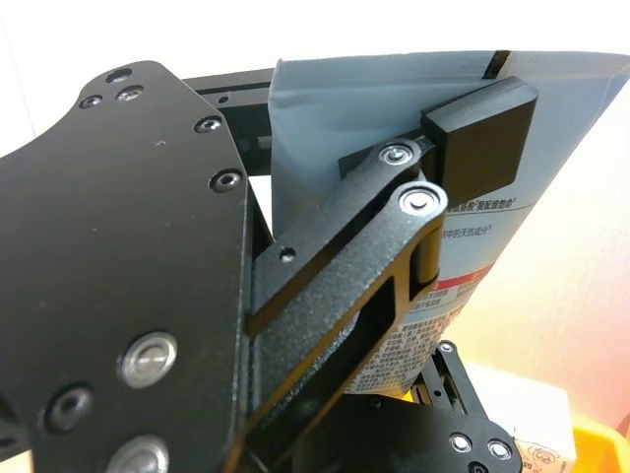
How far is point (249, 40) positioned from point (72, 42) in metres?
0.28

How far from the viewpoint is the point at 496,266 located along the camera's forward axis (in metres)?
0.35

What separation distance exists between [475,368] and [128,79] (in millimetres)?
326

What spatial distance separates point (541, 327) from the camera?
1.150 feet

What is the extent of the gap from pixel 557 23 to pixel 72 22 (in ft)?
1.74

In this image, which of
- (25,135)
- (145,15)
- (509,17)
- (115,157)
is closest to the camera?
(115,157)

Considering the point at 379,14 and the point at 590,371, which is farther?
the point at 590,371

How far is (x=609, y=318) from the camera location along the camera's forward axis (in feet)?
1.06

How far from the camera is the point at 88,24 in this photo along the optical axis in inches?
18.30

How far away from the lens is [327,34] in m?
0.34

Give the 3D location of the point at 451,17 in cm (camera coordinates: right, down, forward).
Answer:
(10.3, -16.8, 29.4)

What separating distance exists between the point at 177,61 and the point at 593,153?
40.7 cm

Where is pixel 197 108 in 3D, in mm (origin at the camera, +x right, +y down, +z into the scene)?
(-22, -24, 72)

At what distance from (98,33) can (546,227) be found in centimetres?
53.2

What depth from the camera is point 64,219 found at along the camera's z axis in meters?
0.06

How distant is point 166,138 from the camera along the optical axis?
0.07 meters

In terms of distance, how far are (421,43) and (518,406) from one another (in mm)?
289

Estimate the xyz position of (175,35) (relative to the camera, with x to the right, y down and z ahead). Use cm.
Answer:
(-15.2, -21.6, 41.3)

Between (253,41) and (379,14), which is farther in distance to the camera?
(253,41)

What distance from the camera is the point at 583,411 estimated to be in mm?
360

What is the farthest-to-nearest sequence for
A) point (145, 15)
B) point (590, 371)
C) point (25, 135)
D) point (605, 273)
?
1. point (25, 135)
2. point (145, 15)
3. point (590, 371)
4. point (605, 273)

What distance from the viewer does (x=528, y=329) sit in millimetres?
357
